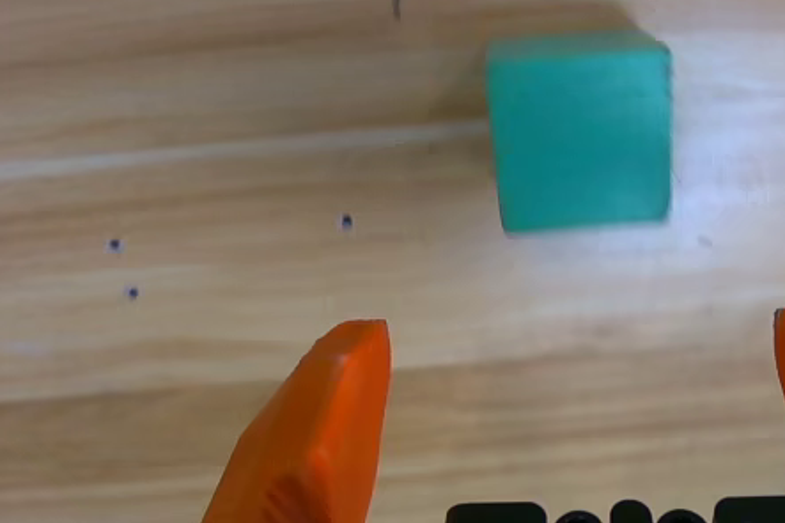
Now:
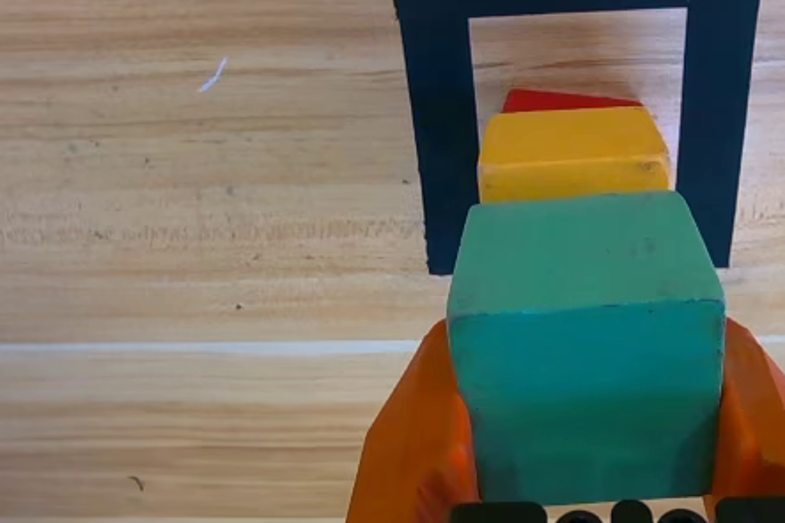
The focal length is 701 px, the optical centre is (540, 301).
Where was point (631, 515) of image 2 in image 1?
on the gripper
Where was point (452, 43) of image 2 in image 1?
out of view
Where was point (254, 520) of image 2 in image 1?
out of view
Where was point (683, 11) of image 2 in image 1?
out of view
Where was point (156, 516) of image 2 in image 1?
out of view
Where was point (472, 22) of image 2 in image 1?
out of view
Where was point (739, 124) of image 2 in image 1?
out of view
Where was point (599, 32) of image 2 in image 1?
out of view
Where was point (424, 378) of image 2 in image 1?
on the gripper
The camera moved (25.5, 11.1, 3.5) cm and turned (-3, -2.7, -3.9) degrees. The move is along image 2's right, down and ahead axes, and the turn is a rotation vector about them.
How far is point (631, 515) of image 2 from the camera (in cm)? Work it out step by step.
In image 1: it moves with the camera, so can't triangulate
Depth ≈ 8.4 cm
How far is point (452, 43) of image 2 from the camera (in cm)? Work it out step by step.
In image 1: out of view, so can't triangulate
Depth ≈ 20.3 cm
